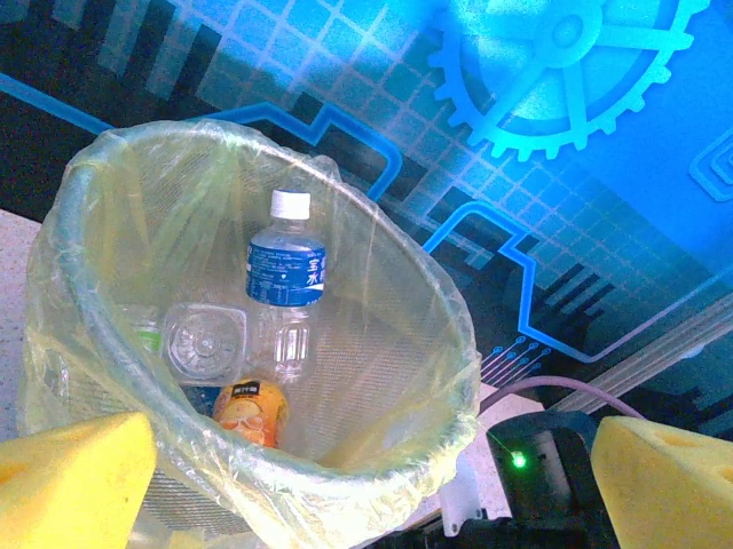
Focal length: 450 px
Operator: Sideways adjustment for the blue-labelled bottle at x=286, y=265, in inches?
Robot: 2.6 in to the left
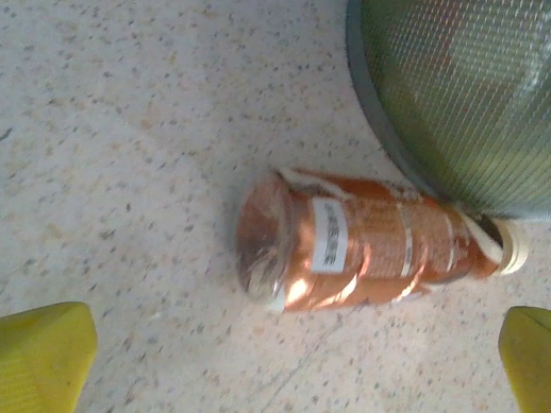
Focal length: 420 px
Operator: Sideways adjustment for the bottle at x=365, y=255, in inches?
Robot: 1.0 in to the right
